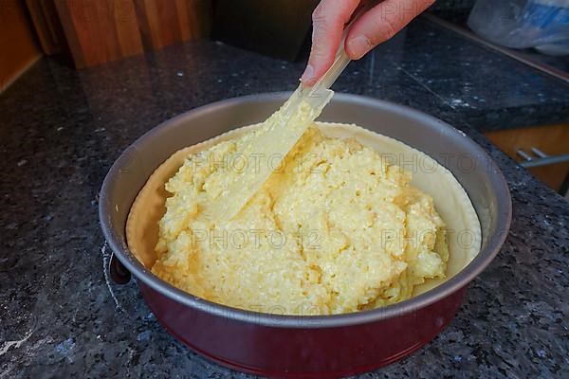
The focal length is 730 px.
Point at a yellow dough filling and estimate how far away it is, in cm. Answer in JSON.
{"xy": [300, 231], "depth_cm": 50.4}
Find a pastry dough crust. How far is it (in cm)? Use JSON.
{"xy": [385, 145], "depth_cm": 57.4}
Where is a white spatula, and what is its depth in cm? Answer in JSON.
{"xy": [280, 137], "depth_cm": 51.5}
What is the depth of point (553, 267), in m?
0.517
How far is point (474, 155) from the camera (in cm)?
52.2
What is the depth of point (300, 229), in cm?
50.5
